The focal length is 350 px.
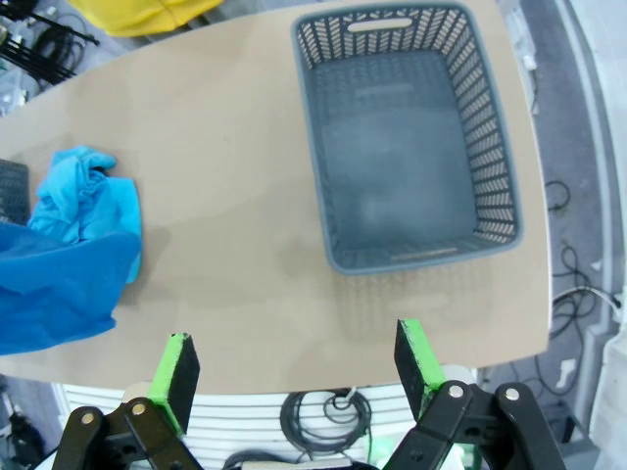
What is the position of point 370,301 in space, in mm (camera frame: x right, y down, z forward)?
(81, 82, 494)

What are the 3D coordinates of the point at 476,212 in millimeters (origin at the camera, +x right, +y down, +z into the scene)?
(231, -42, 468)

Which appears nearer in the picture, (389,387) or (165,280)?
(165,280)

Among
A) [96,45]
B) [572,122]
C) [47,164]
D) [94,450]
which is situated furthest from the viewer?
[96,45]

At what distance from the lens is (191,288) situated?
0.517 m

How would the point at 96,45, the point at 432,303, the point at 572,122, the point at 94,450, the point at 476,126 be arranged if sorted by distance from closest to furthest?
the point at 94,450 → the point at 476,126 → the point at 432,303 → the point at 572,122 → the point at 96,45

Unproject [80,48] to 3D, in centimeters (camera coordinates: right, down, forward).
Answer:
(-126.4, -105.6, 142.6)

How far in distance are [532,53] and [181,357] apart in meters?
1.688

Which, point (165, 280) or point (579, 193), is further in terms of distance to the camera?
point (579, 193)

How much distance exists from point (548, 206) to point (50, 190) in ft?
5.367

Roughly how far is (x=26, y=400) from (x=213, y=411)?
202.8cm

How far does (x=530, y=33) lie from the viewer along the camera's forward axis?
122.7cm

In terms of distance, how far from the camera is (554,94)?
1234mm

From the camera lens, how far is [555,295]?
129.0 centimetres

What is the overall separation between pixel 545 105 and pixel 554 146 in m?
0.188

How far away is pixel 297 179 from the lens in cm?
49.3

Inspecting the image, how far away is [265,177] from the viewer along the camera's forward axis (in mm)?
497

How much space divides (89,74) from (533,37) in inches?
67.91

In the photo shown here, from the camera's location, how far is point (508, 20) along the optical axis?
118.3cm

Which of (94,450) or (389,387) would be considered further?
(389,387)

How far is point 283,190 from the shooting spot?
495mm

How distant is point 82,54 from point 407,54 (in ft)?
6.043

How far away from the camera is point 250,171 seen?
0.498 metres
